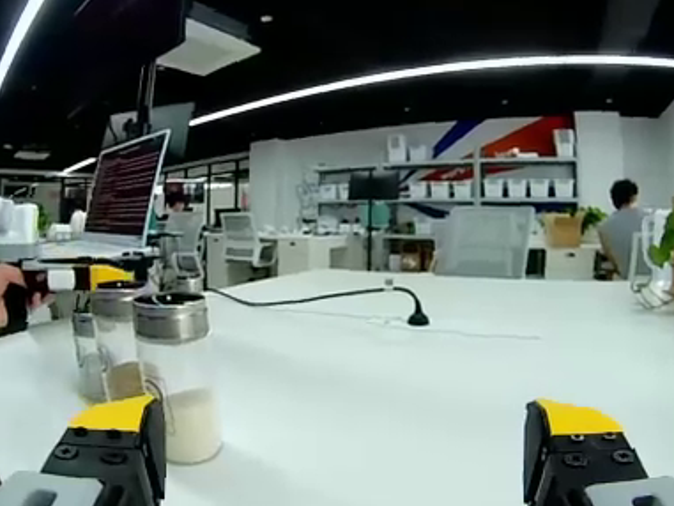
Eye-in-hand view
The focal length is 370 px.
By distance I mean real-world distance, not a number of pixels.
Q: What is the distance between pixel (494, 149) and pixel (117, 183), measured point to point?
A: Roughly 5.098 meters
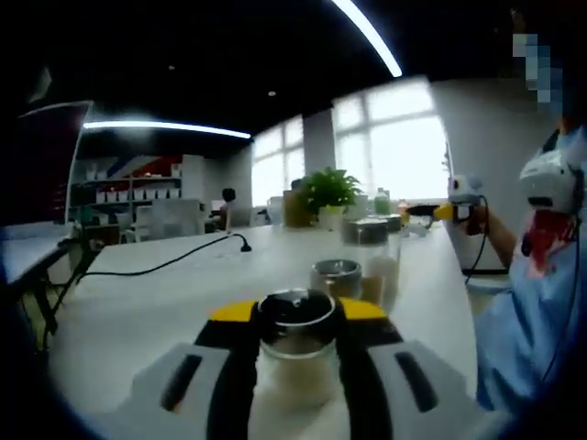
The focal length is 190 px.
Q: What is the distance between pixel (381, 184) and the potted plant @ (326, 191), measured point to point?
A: Roughly 1.734 meters
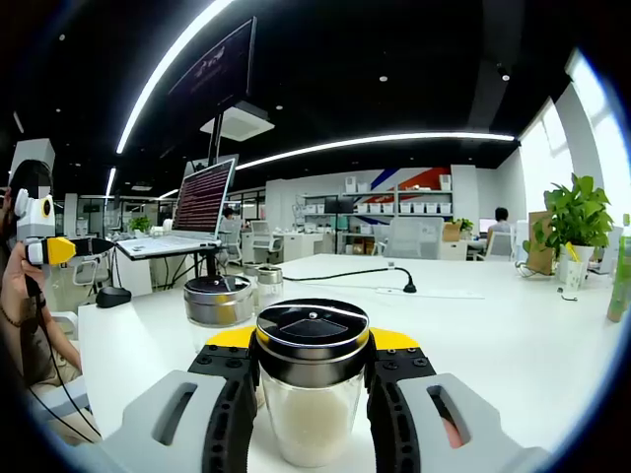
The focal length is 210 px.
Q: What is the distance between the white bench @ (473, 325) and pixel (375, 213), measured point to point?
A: Roughly 5.077 meters
